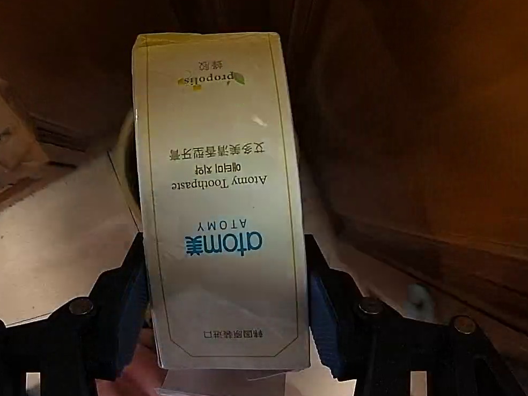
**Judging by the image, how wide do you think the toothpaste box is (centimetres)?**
4.9 centimeters.

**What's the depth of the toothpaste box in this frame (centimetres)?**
10.3 centimeters.

